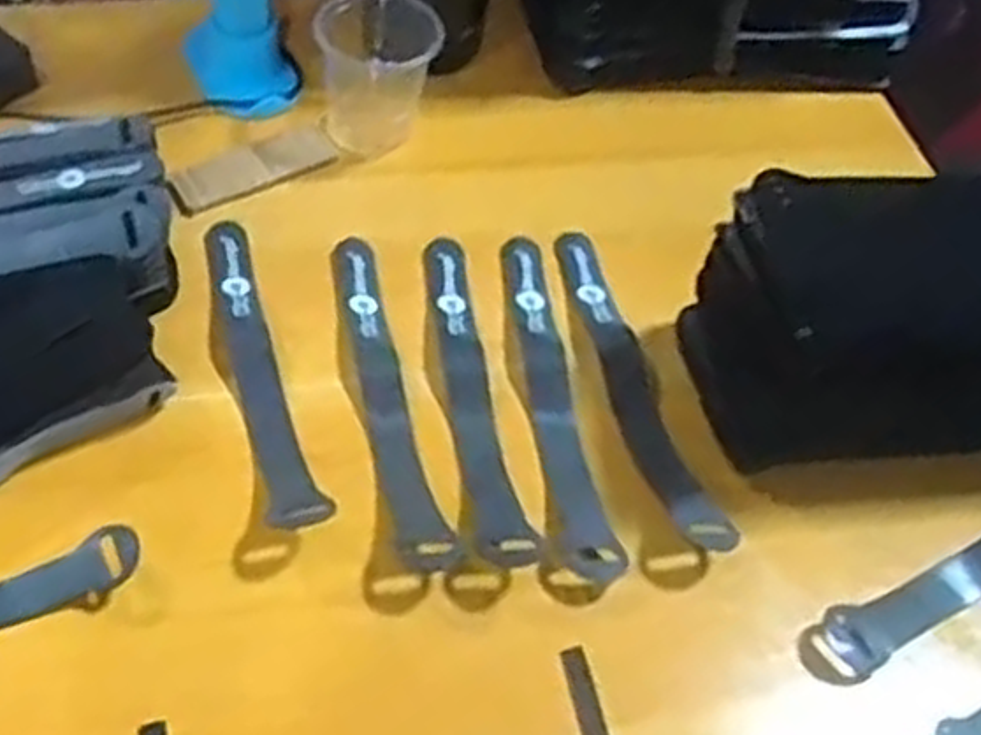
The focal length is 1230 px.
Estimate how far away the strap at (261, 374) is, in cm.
53.8
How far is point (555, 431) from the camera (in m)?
0.53
